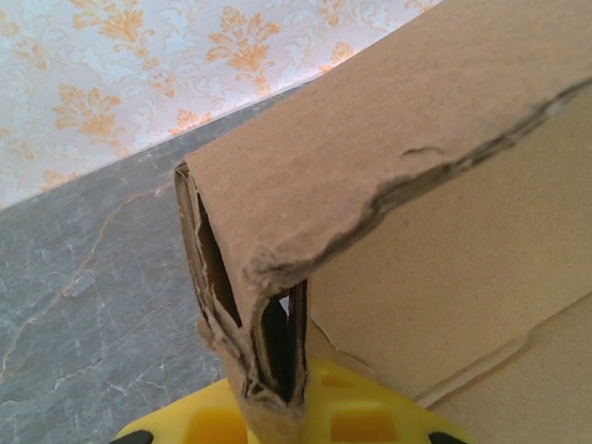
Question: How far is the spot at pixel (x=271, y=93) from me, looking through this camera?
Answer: 361 mm

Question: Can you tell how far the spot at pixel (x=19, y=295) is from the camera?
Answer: 304 mm

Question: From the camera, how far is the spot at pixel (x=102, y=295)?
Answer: 278 mm

